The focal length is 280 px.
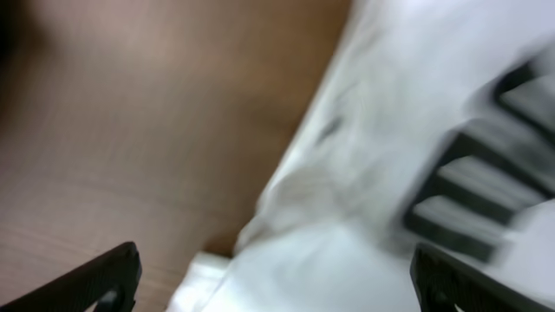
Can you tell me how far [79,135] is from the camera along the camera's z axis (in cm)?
16.4

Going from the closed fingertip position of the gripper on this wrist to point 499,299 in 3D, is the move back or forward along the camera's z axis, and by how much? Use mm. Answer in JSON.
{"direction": "back", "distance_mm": 36}

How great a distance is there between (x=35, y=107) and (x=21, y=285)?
124 millimetres

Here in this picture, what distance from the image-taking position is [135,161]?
16.8cm

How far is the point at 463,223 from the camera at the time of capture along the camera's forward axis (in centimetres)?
18.0

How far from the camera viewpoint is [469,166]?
6.73 inches

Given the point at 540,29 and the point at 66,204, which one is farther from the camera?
the point at 66,204

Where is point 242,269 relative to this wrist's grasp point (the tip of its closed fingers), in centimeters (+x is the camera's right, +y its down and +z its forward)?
(-2.3, 4.1, 9.2)

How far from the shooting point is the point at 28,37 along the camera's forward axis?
151 mm

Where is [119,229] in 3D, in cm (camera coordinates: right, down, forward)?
(-10.2, 4.6, 17.9)

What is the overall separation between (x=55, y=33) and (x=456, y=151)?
0.24 metres

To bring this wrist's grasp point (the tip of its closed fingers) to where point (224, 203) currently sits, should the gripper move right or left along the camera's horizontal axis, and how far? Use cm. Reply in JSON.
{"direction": "left", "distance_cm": 3.2}

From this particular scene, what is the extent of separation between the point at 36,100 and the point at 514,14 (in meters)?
0.27

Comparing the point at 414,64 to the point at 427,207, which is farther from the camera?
the point at 427,207

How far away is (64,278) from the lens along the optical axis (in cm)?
6.7

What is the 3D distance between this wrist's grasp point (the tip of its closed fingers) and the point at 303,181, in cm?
8.1

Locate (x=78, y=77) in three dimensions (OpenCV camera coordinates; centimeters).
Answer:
(-11.2, -4.4, 15.6)

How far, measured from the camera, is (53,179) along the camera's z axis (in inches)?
6.71

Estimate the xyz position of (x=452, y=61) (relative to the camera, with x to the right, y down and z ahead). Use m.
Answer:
(0.097, -0.054, 0.155)

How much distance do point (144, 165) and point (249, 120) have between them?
0.228ft

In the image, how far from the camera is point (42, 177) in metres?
0.17

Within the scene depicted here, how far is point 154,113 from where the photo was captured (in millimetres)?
161

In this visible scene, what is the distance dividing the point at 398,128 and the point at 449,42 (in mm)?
53

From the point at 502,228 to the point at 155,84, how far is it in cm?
23.4

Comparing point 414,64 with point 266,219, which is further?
point 266,219
